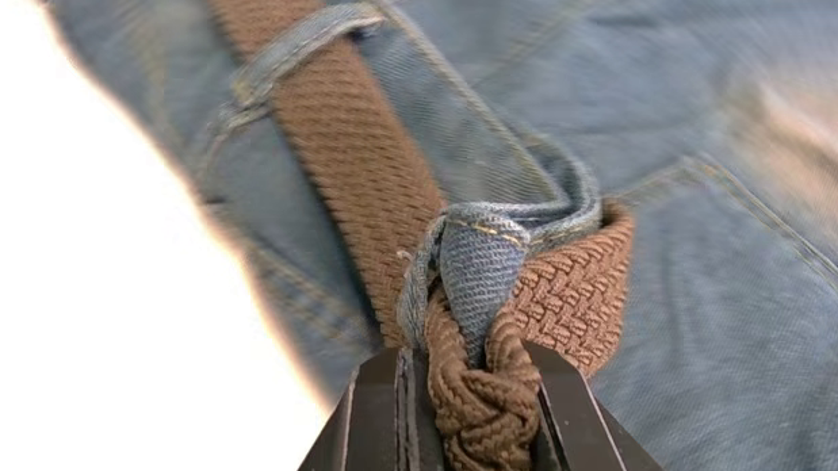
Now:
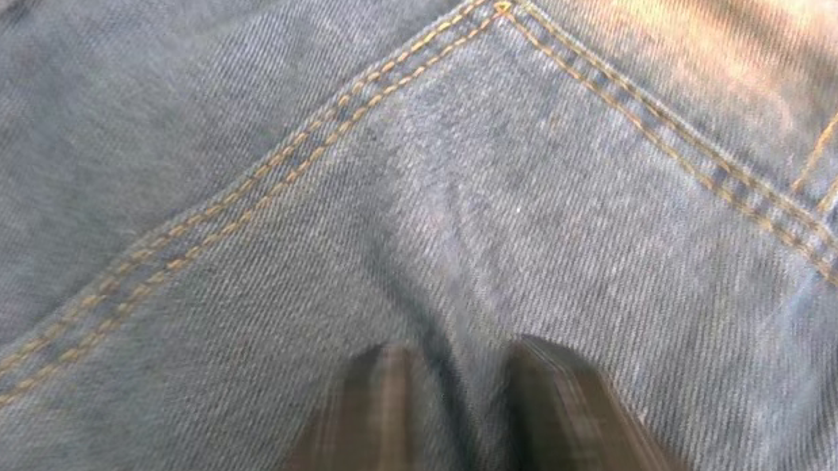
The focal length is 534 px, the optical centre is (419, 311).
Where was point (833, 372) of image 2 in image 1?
out of view
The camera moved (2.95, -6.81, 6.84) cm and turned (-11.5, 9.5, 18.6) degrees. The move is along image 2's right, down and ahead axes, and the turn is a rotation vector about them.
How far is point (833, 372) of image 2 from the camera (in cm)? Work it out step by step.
In image 1: out of view, so can't triangulate
Estimated depth ~ 9.6 cm
